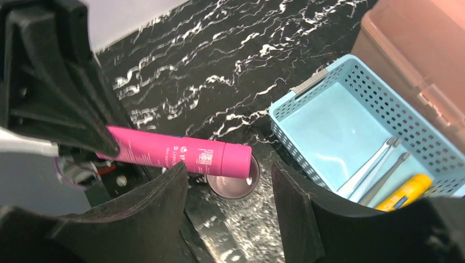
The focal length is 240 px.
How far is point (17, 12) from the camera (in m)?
0.130
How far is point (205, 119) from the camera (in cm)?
52.2
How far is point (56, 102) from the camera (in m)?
0.175
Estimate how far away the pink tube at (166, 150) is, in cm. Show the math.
True span ≈ 11.4 cm
Edges: (119, 144), (250, 163)
Span in the image = sqrt((250 - 119)^2 + (163 - 144)^2) = 132 px
Depth = focal length * true span / span in the image = 240 * 11.4 / 132 = 20.7 cm
